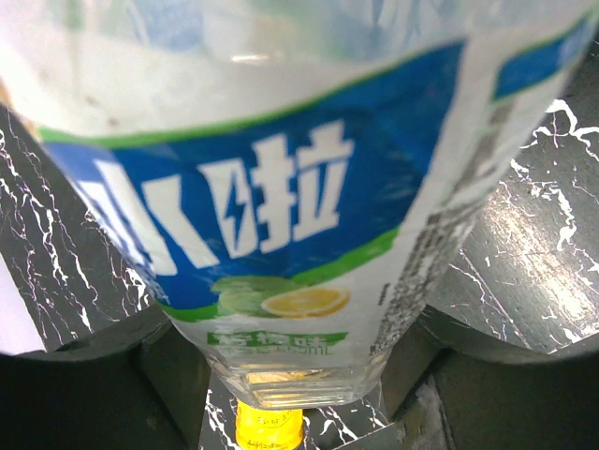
distance camera to point (441, 364): 7.3 centimetres
depth to point (159, 328): 8.4 centimetres
camera depth of point (36, 172): 54.9 centimetres
more remote of point (314, 372) and point (39, 184): point (39, 184)
